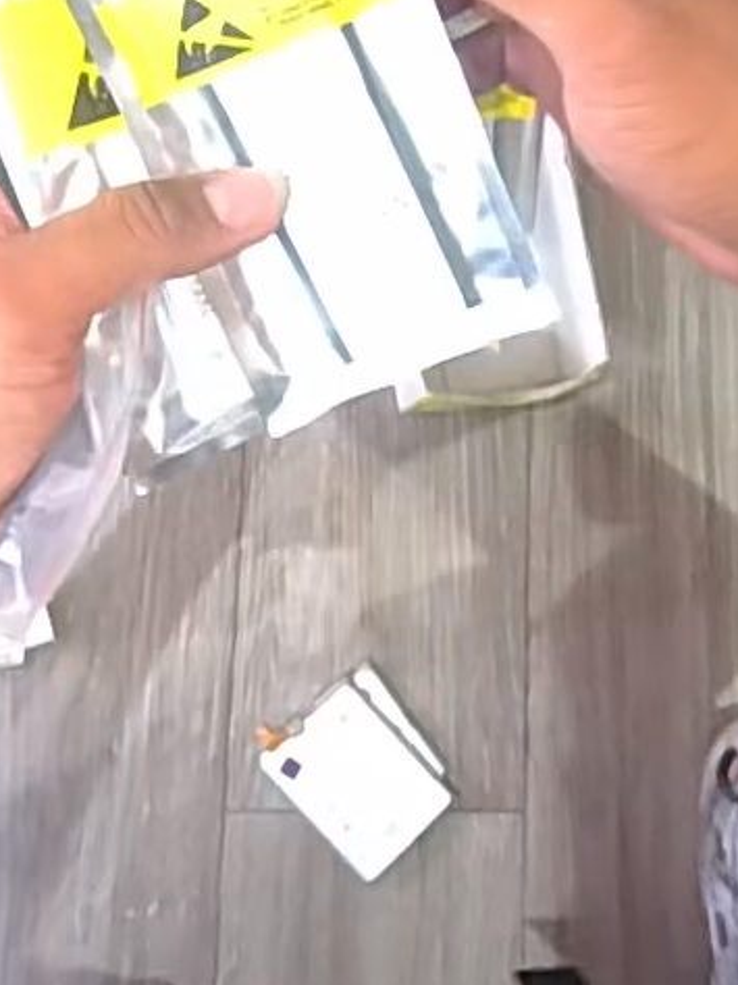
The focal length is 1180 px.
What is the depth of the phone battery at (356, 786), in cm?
59.5
